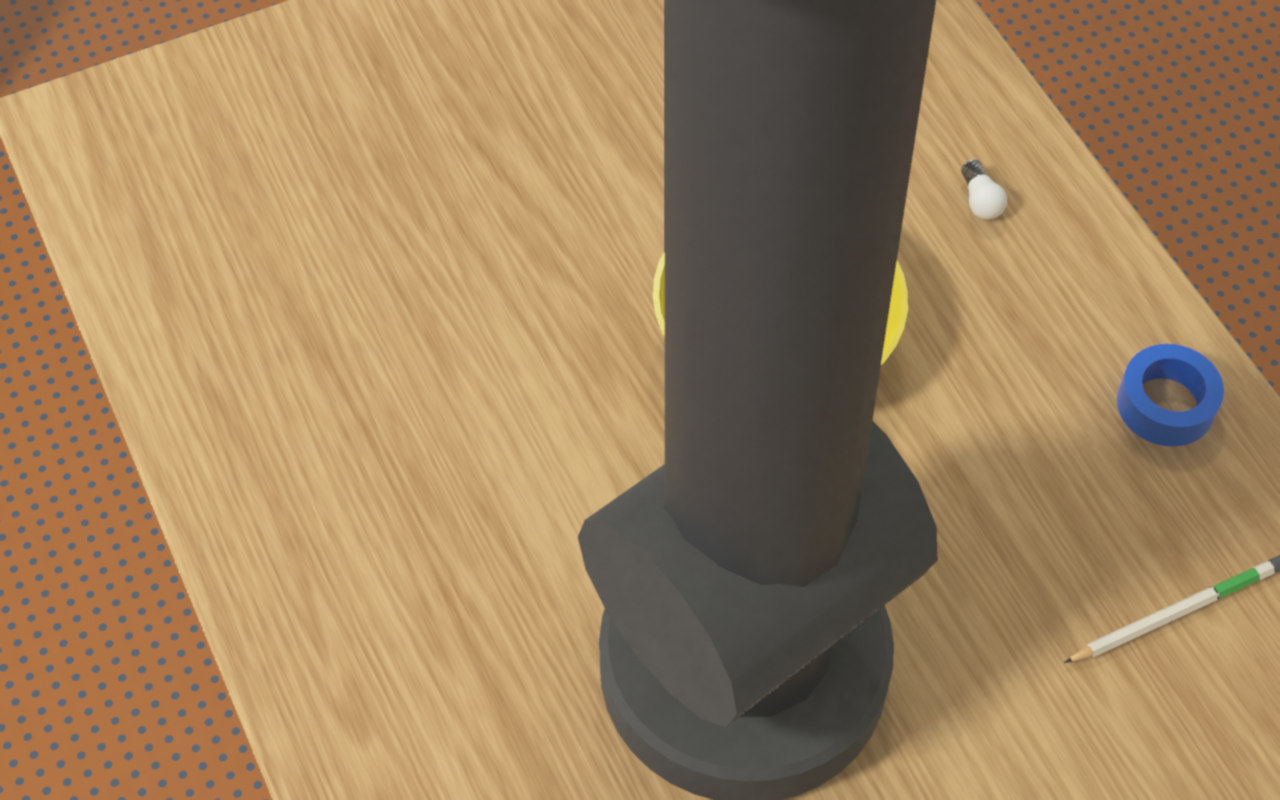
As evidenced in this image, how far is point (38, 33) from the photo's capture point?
6.958 ft

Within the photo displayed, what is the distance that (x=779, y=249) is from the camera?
637 millimetres

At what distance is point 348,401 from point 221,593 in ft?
0.40

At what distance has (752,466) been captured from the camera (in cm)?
74.4

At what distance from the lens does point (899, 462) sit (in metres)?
0.84

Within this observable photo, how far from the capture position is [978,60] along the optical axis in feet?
3.87

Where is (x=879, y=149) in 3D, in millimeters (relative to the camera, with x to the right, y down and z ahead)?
(71, -74, 611)

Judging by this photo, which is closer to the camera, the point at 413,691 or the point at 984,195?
the point at 413,691

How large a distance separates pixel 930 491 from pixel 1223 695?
17.0cm

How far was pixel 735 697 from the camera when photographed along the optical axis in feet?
2.70

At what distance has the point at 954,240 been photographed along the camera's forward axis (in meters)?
1.11

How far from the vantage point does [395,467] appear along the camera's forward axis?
1.03m

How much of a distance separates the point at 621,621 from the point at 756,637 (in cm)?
9.1

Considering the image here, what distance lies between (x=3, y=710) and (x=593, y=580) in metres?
0.99

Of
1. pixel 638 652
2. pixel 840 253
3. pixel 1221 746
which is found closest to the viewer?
pixel 840 253

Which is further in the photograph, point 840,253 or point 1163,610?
point 1163,610

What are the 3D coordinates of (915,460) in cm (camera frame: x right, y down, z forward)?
(13.8, 3.0, 103.7)

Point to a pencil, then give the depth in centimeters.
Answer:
(1177, 610), 98.5 centimeters
